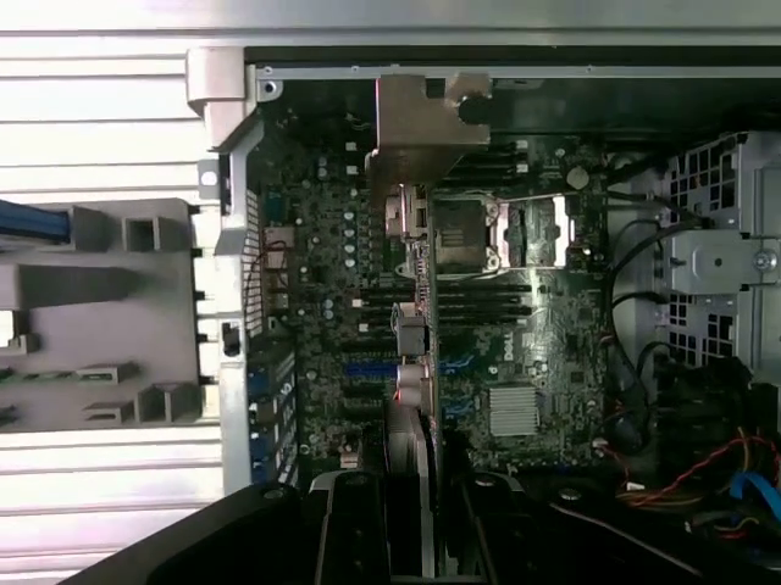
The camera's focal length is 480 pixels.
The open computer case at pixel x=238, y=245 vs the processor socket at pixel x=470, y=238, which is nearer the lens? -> open computer case
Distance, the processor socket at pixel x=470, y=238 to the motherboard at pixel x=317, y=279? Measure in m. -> 0.141
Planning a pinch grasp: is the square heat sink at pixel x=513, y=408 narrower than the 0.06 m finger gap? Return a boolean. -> True
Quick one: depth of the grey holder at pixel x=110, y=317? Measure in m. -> 0.438
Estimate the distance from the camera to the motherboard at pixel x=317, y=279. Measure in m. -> 0.428
